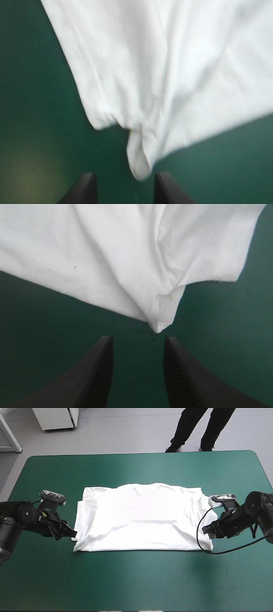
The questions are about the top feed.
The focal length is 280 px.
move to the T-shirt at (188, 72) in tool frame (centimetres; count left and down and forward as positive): -6, -2, 15
